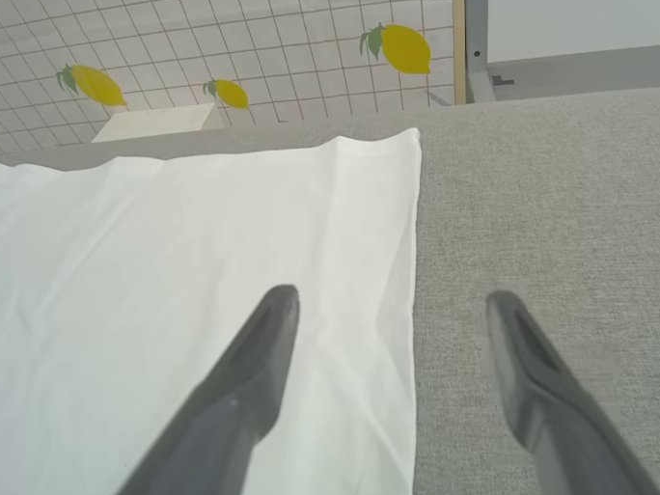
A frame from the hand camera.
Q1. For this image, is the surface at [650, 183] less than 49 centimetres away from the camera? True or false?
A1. true

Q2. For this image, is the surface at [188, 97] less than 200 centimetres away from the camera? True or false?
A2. true

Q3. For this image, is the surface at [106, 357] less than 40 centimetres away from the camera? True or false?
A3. true

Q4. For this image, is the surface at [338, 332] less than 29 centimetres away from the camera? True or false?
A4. true

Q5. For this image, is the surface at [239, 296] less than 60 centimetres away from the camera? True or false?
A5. true

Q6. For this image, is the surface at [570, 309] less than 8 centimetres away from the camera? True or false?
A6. false

